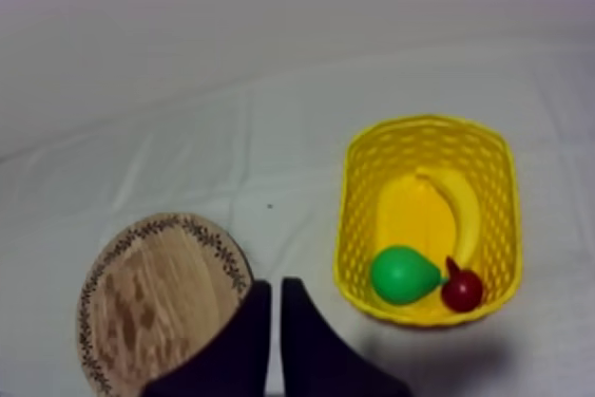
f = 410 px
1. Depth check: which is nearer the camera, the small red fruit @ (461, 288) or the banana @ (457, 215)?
That's the small red fruit.
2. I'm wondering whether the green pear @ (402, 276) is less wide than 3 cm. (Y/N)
N
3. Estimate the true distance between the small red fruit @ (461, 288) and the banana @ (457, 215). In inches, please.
~3.8 in
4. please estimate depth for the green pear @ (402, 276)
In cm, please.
Roughly 40.0 cm.
